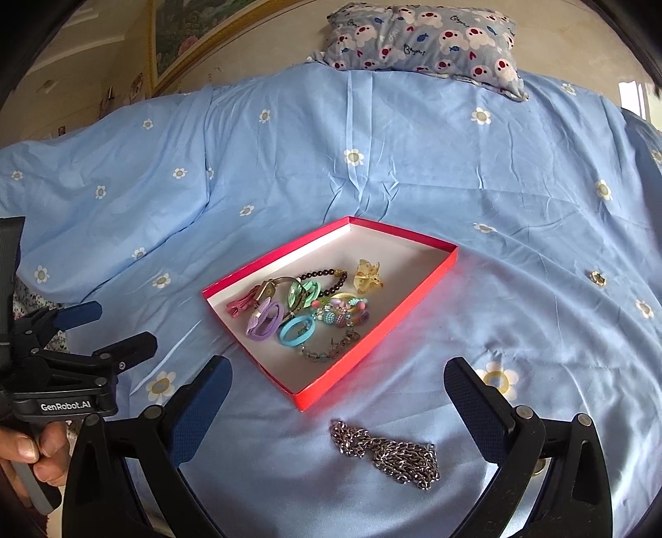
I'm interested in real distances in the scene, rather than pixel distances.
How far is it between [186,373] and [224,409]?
0.075 meters

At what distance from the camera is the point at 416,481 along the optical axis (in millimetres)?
119

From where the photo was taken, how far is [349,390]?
7.67 inches

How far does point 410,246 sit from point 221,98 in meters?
0.927

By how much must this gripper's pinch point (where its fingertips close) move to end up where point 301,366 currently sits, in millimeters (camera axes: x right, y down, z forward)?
(-33, 38, 93)

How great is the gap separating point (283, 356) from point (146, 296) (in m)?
0.369

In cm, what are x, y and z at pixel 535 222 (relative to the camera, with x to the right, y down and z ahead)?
(36.9, -11.6, 35.6)

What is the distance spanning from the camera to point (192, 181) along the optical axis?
2.350 feet

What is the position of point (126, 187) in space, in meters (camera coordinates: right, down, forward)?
(-0.671, -0.311, 0.564)

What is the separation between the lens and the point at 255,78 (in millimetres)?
730

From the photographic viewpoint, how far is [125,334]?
0.314 meters

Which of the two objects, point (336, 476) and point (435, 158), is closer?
point (336, 476)

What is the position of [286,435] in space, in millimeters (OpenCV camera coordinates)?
(-37, 113, 164)

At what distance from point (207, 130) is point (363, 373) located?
955 mm

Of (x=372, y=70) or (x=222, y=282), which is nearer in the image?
(x=222, y=282)

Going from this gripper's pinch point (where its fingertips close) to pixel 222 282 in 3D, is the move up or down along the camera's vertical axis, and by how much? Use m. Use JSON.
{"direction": "up", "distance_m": 0.040}

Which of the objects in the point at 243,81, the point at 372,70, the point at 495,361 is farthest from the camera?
the point at 243,81

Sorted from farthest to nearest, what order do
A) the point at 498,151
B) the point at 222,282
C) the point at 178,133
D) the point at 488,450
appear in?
the point at 178,133, the point at 498,151, the point at 222,282, the point at 488,450

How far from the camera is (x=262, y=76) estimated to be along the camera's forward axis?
720 millimetres

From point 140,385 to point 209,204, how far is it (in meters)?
0.692

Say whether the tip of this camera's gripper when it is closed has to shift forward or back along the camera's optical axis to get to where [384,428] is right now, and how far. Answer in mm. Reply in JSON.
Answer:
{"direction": "forward", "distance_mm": 32}

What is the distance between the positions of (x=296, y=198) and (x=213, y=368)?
0.562 meters

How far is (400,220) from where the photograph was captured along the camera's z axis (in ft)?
1.461

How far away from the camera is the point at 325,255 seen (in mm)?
389

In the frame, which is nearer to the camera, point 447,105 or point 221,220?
point 447,105

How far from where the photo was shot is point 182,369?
0.231m

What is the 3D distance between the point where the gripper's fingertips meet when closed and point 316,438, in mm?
84
